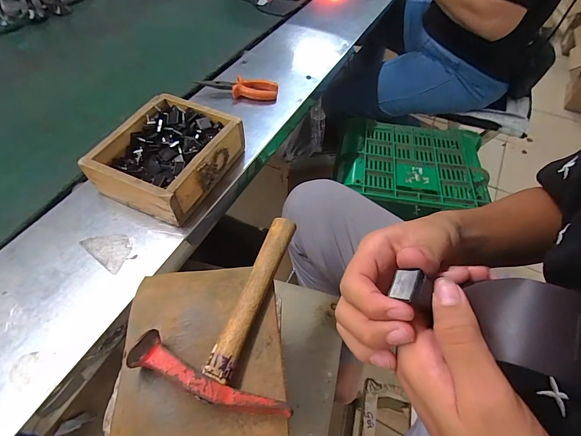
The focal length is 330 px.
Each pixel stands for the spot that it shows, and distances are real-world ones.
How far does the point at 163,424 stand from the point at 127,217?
276 millimetres

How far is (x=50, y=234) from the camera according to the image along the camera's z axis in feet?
1.417

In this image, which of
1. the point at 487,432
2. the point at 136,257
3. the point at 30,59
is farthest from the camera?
the point at 30,59

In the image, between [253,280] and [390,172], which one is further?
[390,172]

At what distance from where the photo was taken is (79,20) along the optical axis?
2.879ft

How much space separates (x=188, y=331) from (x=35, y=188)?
396mm

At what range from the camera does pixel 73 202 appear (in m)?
0.468

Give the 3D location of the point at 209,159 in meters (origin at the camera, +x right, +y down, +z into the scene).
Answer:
(-0.112, -0.081, 0.450)

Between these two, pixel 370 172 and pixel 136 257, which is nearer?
pixel 136 257

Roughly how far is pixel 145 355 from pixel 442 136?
35.99 inches

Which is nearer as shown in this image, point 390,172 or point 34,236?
point 34,236

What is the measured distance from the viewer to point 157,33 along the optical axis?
88.8 centimetres

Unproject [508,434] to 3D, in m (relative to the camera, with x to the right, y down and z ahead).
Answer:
(0.098, 0.097, 0.146)

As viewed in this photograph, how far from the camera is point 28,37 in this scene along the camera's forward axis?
0.794m

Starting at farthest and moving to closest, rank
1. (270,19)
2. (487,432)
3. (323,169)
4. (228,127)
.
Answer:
(323,169) > (270,19) > (228,127) > (487,432)

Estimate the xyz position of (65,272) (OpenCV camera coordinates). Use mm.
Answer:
(-277, 67, 400)

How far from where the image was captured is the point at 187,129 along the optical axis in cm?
50.1

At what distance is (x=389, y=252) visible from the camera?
229mm

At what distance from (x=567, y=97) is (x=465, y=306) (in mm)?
2491

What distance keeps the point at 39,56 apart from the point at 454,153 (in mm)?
1055

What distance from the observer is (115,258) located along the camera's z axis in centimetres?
41.2

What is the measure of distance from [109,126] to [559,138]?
243.3cm

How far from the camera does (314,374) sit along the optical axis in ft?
1.480
